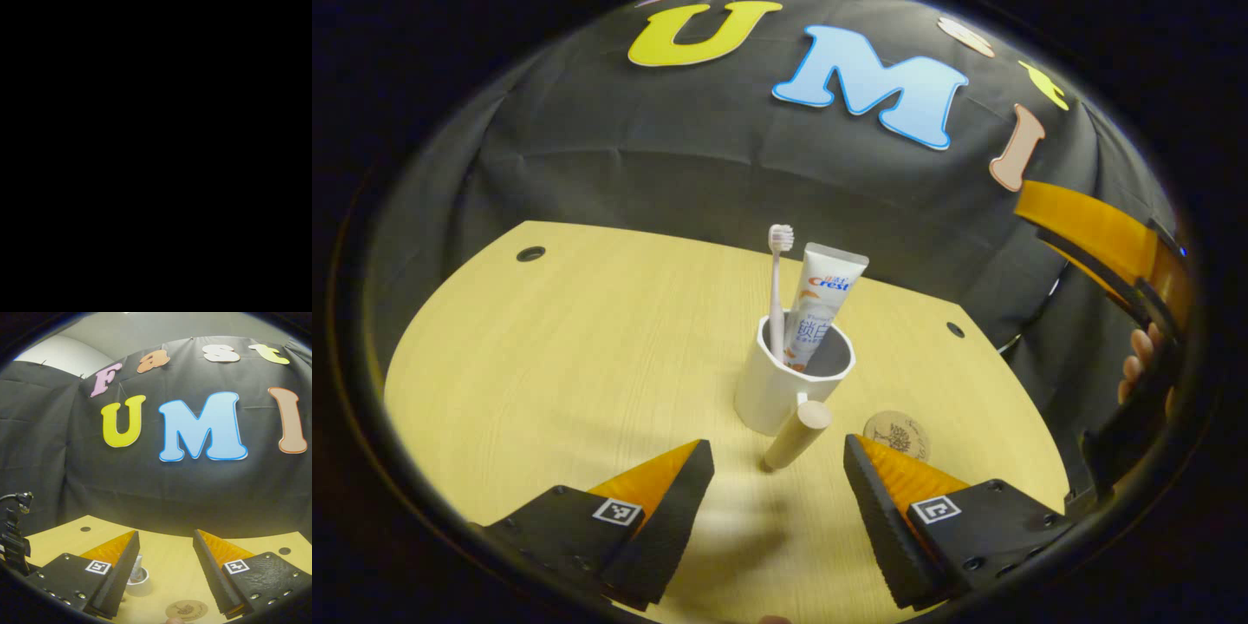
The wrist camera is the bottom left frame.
> What's the distance to pixel (x=206, y=436) from the camera position? Use centimetres. Just the number.
53.3
> What's the distance to pixel (x=126, y=541) from the camera position? Use centimetres. Just the number.
12.0
> What's the distance to pixel (x=137, y=520) from the camera position? Use centimetres. Just the number.
71.4
> What's the distance to pixel (x=256, y=431) from the camera position? Use centimetres. Just the number.
41.7
> What's the distance to pixel (x=119, y=507) from the camera position? Use centimetres. Just the number.
76.4
> What's the distance to pixel (x=70, y=429) from the camera position? Use centimetres. Just the number.
103.4
> Checking: how far is pixel (x=126, y=541) from pixel (x=137, y=520)? Use centimetres. Just the number.
64.5
> How far back from the lens is pixel (x=97, y=428)? Use centimetres. Just the number.
85.1
